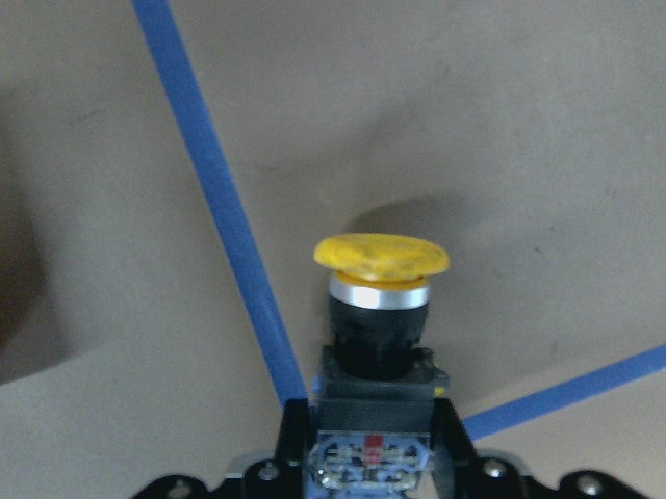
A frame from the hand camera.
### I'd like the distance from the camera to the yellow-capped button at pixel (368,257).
The image puts the yellow-capped button at pixel (368,257) at a depth of 135mm.

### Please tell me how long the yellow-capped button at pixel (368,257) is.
In the real world, the longest dimension of the yellow-capped button at pixel (368,257) is about 40mm.

